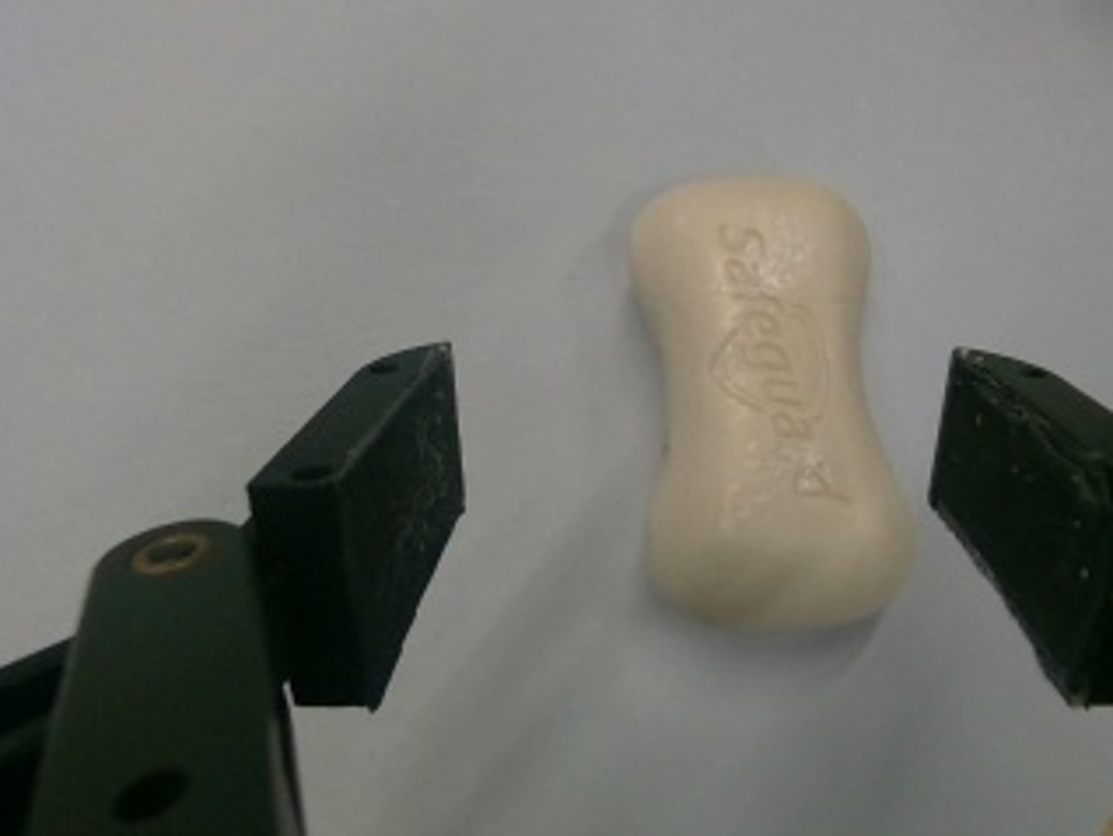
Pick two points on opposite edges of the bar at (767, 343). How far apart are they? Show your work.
Actual size ≈ 9.0 cm
Endpoints: (758, 180), (784, 627)
Apparent size = √((784 - 758)² + (627 - 180)²) = 448 px
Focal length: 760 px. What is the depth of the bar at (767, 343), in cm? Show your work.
Depth = focal length · actual size / apparent size = 760 · 9.0 / 448 = 15.3 cm
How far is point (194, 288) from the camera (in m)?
0.174
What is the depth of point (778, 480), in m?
0.136
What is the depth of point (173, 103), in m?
0.186
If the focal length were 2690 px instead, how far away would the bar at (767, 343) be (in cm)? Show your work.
Depth = focal length · actual size / apparent size = 2690 · 9.0 / 448 = 54.0 cm
